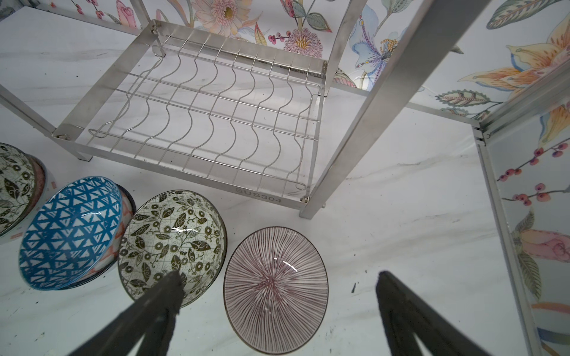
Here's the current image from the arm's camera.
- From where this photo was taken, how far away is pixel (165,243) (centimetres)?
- 26.1 centimetres
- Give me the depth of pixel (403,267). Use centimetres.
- 30.0 centimetres
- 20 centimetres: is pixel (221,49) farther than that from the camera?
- Yes
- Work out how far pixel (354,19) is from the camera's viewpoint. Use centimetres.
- 29.5 centimetres
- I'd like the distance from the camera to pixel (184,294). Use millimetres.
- 220 millimetres
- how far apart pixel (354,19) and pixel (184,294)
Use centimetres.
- 40.8 centimetres
